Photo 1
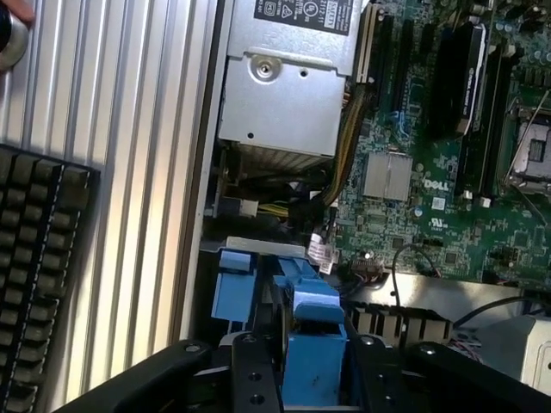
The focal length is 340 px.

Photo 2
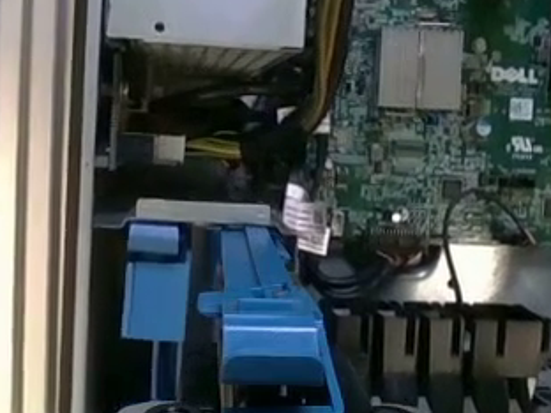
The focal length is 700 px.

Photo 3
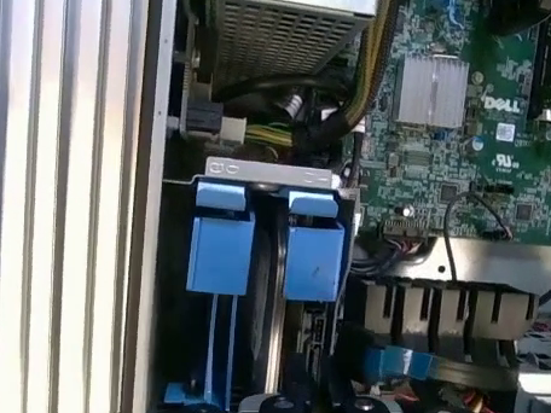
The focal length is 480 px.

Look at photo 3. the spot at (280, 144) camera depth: 9.2 inches.
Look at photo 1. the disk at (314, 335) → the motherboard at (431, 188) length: 10.8 inches.
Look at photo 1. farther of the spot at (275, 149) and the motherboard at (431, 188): The motherboard at (431, 188).
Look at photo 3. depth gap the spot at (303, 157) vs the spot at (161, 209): 4.6 inches.
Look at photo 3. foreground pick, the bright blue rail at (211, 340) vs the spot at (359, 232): The bright blue rail at (211, 340).
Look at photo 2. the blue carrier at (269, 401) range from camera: 4.9 inches.
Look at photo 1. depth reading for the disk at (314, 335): 4.5 inches.
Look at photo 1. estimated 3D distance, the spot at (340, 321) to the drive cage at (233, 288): 3.3 inches.
